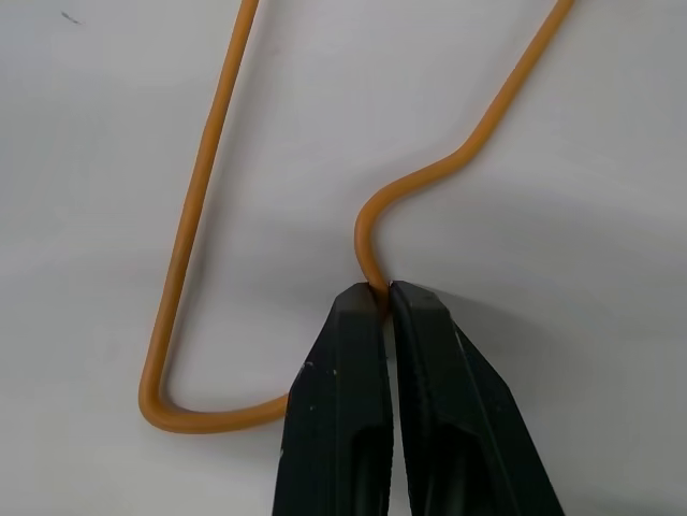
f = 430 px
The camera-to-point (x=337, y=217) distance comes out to 0.10 m.
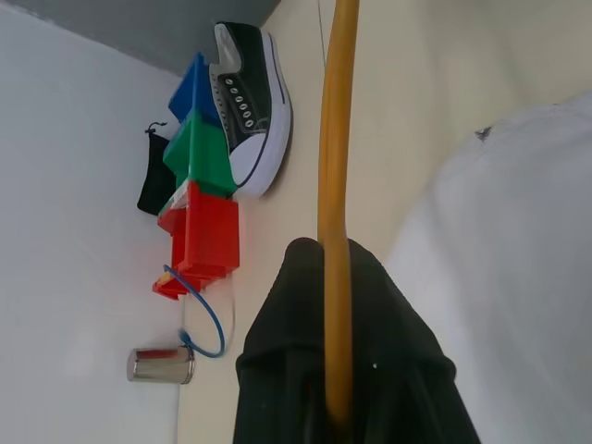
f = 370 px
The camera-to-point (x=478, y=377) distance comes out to 0.19 m.
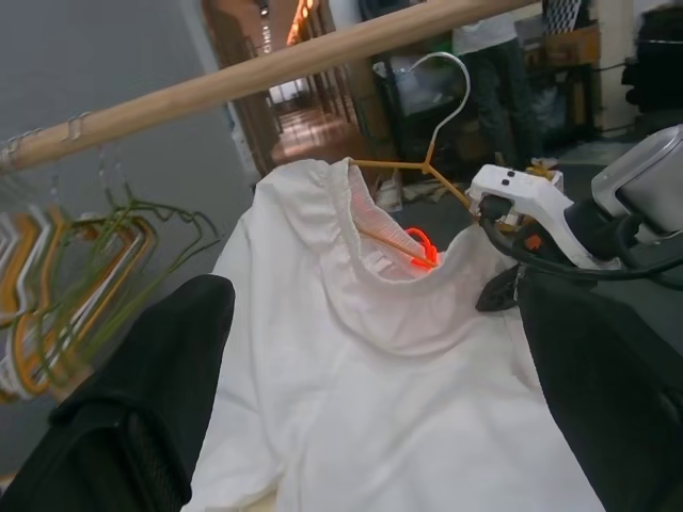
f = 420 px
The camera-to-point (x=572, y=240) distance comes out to 0.30 m.
